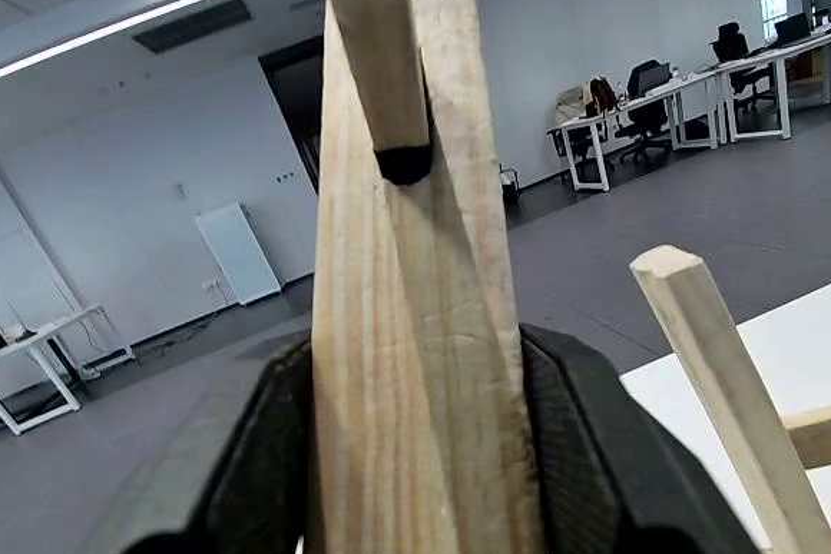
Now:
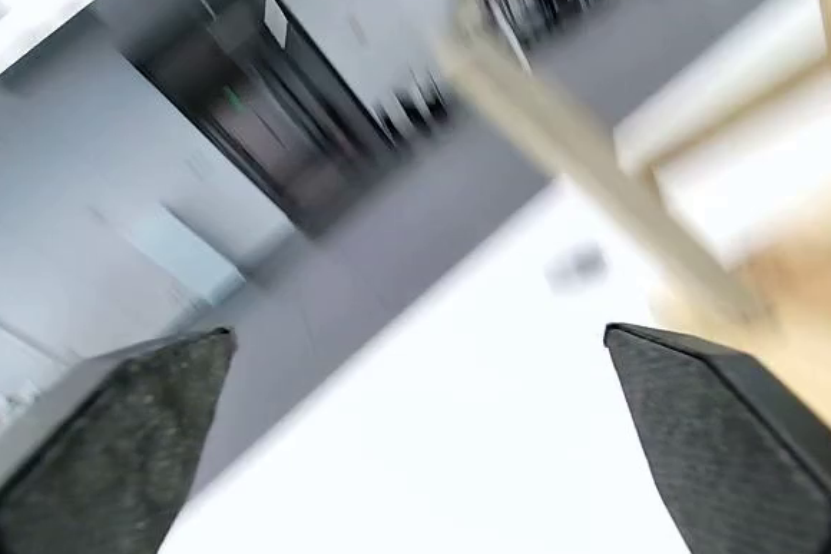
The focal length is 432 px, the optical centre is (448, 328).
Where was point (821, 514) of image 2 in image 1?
on the gripper
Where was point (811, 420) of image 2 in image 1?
on the gripper
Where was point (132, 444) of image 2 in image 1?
on the gripper
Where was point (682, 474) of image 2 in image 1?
on the gripper
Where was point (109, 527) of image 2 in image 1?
on the gripper
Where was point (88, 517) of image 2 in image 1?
on the gripper
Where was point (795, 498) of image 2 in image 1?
on the gripper
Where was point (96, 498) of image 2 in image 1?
on the gripper
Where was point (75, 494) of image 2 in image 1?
on the gripper
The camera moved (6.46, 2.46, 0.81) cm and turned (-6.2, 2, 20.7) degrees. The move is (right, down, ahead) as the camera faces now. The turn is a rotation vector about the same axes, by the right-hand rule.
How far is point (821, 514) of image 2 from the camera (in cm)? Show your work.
In image 1: it moves with the camera, so can't triangulate
Estimated depth: about 4.4 cm
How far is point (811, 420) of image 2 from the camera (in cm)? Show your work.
In image 1: it moves with the camera, so can't triangulate
Estimated depth: about 5.3 cm
